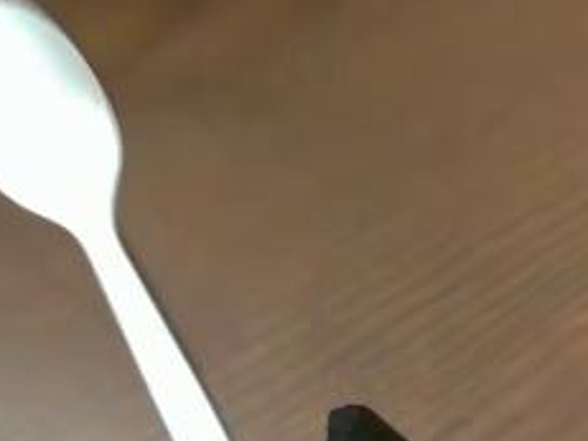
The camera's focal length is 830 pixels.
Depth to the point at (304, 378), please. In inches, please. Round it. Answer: 9 inches.
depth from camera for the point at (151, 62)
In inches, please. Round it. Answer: 8 inches.
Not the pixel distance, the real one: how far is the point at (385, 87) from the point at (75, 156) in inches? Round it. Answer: 3 inches.
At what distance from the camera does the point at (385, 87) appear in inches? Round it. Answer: 9 inches.
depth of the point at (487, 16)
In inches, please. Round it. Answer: 9 inches.
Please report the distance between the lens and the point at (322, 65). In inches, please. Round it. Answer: 9 inches.
